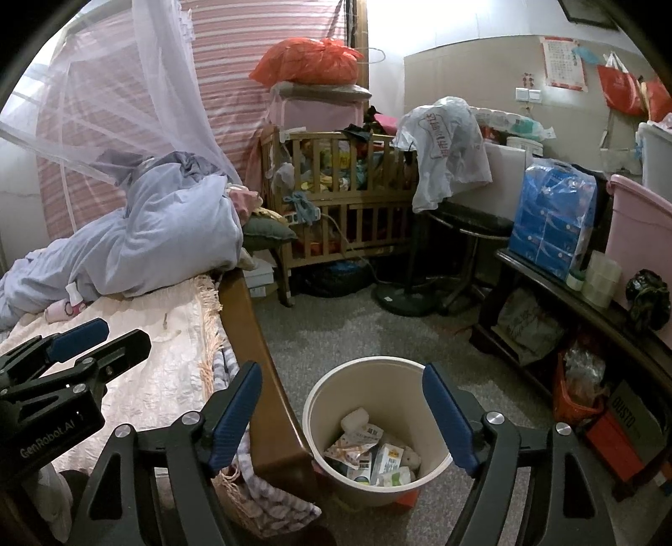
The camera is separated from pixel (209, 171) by 62.1 cm.
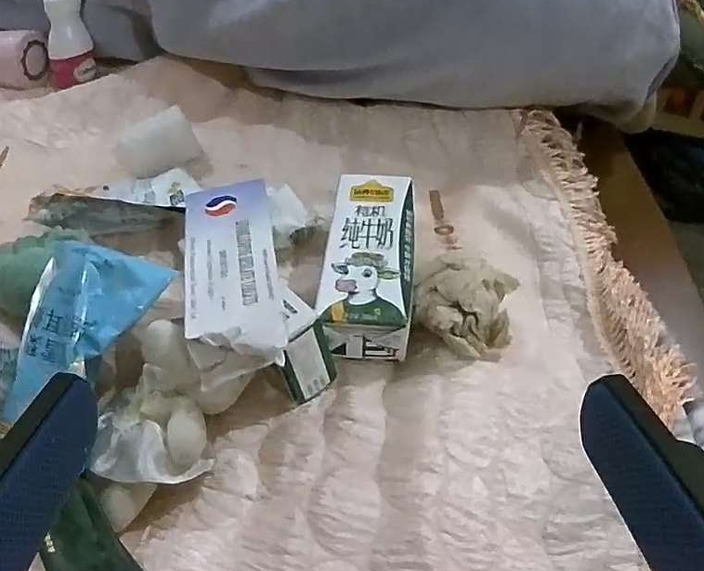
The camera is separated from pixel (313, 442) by 27.0 cm.
